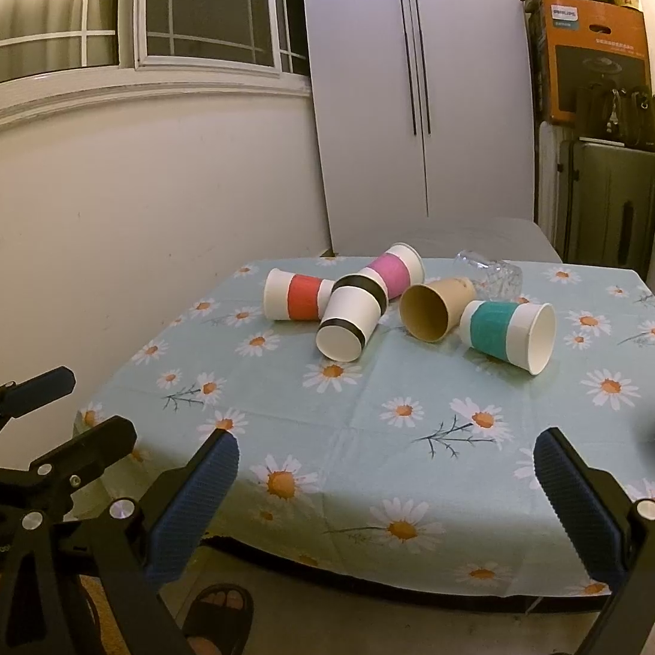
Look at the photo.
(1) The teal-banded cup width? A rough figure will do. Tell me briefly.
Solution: About 6 cm across.
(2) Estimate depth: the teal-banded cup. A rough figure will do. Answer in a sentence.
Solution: I'd say 34 cm.
